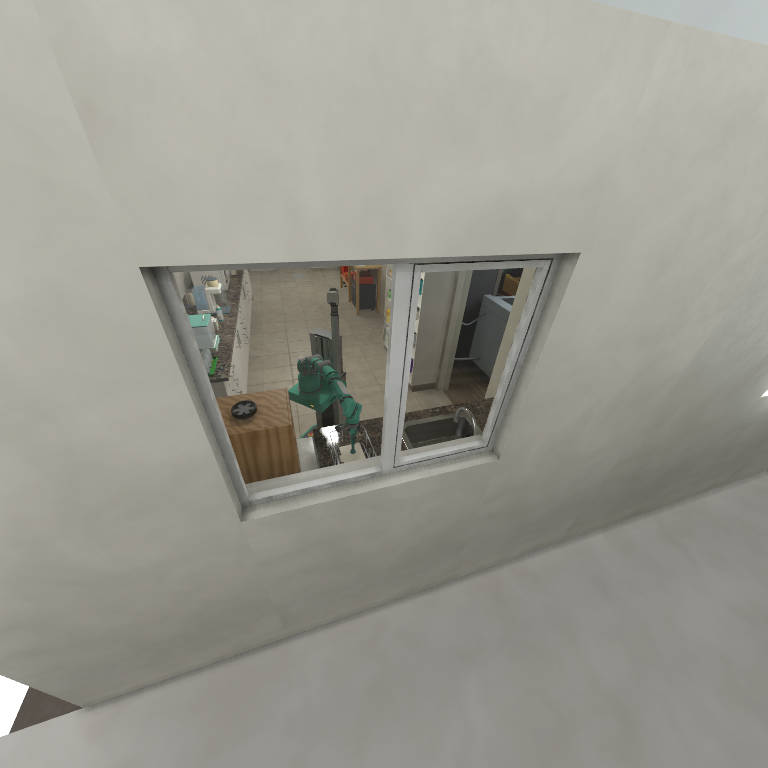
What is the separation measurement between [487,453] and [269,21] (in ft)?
4.836

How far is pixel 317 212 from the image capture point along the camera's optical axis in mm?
645

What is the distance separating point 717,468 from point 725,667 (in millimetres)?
1417

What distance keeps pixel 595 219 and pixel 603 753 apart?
8.025 ft

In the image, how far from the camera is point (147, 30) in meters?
0.450

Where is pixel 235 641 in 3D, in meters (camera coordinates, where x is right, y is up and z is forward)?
(-0.802, -1.390, 1.686)

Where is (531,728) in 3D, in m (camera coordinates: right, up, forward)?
(0.760, -1.776, 1.610)

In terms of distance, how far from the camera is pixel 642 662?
6.066ft

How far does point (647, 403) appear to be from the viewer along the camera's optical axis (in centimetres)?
155.7

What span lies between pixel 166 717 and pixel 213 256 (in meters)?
2.291

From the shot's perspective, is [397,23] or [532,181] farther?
[532,181]

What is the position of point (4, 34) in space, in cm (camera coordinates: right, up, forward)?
(-50.6, 46.6, 41.6)

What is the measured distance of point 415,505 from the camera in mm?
1441

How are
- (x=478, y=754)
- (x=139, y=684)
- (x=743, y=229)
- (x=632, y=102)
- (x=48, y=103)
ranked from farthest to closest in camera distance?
1. (x=139, y=684)
2. (x=478, y=754)
3. (x=743, y=229)
4. (x=632, y=102)
5. (x=48, y=103)

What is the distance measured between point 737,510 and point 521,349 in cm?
326.8

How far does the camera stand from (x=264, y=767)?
4.811 ft

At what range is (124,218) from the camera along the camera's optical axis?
1.835 feet

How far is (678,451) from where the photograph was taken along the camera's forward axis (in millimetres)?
2072

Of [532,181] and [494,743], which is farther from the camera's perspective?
[494,743]

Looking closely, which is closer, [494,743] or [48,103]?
[48,103]

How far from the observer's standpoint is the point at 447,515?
1.594 meters

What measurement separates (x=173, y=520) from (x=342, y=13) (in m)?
1.323

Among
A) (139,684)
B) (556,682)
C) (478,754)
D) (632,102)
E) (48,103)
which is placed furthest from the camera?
(556,682)
